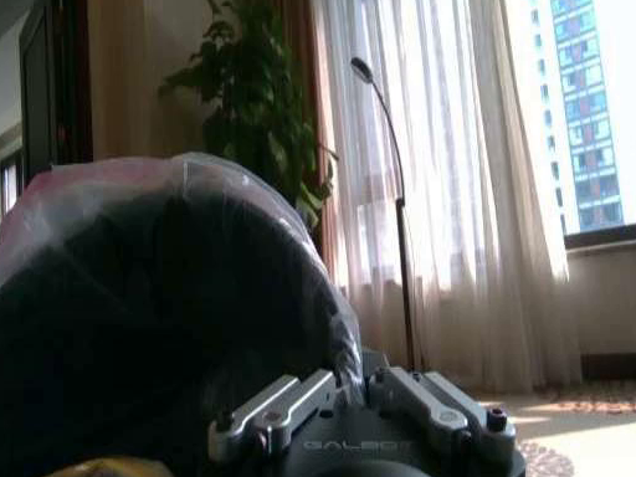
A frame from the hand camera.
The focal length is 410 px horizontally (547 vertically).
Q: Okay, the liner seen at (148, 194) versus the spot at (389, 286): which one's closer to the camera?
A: The liner seen at (148, 194)
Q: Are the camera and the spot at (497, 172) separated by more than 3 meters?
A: No
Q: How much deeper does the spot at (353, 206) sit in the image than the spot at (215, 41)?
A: 0.42 meters
